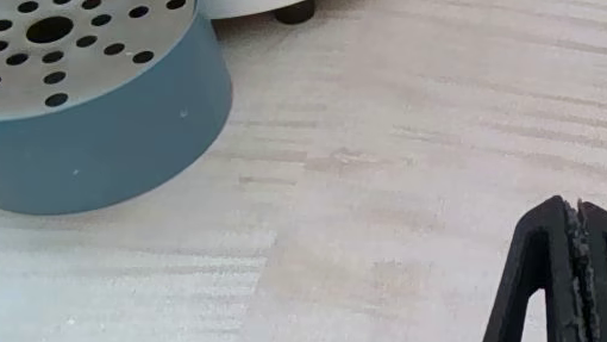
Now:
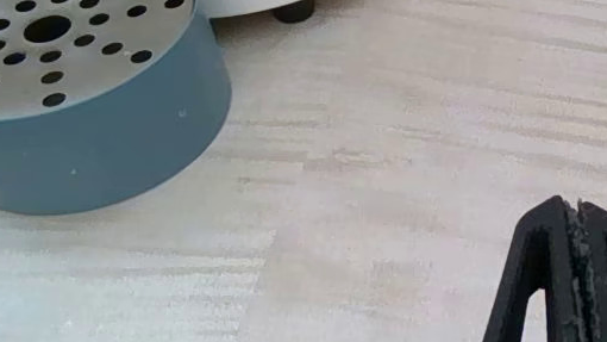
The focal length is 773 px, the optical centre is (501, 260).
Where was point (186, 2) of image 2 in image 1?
[187, 4]
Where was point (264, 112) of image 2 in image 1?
[265, 113]
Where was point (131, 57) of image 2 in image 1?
[133, 58]
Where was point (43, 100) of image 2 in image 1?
[45, 100]
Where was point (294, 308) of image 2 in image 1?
[295, 307]
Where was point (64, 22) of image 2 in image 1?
[67, 22]
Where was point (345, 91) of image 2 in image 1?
[346, 91]
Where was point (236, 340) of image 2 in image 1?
[237, 339]
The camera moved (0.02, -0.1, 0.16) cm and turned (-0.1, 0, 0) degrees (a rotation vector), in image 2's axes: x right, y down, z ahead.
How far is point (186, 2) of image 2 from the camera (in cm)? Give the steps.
Match in image 1: (187, 4)
Lens distortion: small
Without the rotation = (187, 4) rotated by (0.1, 0, 0) degrees = (187, 3)
Parallax in x = 187 - 186 = 1 px, too small to triangulate
Depth by eye ≈ 30.9 cm
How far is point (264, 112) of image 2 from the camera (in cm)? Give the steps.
Match in image 1: (265, 113)
Lens distortion: small
Without the rotation = (265, 113) rotated by (0.1, 0, 0) degrees = (265, 112)
Parallax in x = 265 - 264 = 1 px, too small to triangulate
Depth by eye ≈ 34.0 cm
